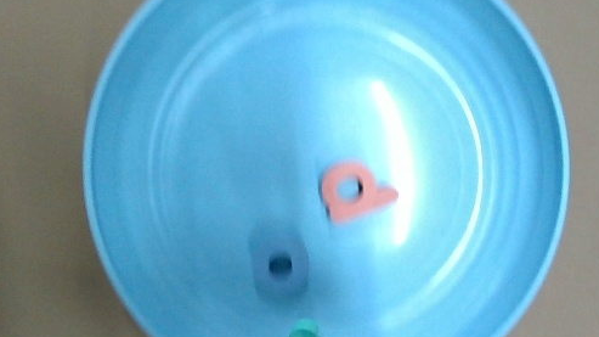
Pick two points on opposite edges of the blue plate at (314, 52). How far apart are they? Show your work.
Actual span ~ 19.5 cm
Opposite edges: (84, 156), (567, 165)
Span in pixels = sqrt((567 - 84)**2 + (165 - 156)**2) = 483 px
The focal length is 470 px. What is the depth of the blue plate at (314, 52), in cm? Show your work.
Depth = focal length * actual span / span in pixels = 470 * 19.5 / 483 = 19.0 cm
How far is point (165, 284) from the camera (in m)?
0.200
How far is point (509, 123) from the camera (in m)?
0.208
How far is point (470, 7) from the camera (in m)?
0.195
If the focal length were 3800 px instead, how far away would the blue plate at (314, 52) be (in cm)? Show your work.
Depth = focal length * actual span / span in pixels = 3800 * 19.5 / 483 = 153.4 cm
